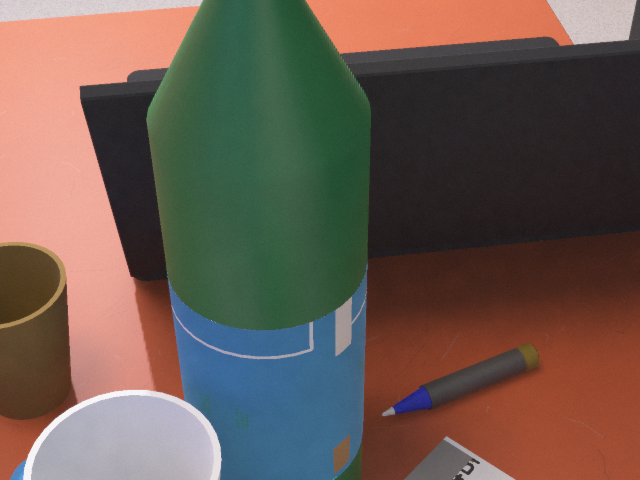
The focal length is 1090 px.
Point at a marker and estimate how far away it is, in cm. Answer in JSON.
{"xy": [468, 380], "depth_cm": 61.3}
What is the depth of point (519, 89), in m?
0.54
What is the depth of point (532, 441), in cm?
59.7
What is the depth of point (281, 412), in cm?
48.1
